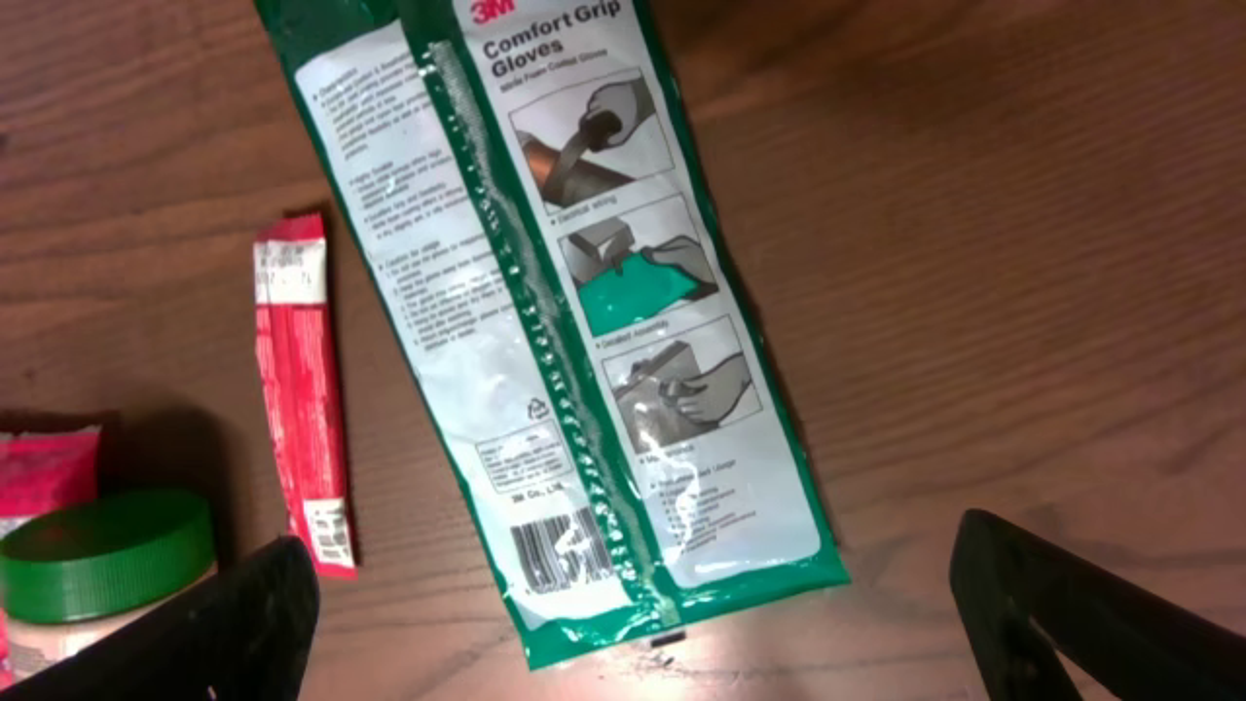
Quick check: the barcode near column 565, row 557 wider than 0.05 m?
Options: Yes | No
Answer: No
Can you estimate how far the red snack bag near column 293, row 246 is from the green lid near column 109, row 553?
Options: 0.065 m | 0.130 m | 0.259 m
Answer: 0.130 m
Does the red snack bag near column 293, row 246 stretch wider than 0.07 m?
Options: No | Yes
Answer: No
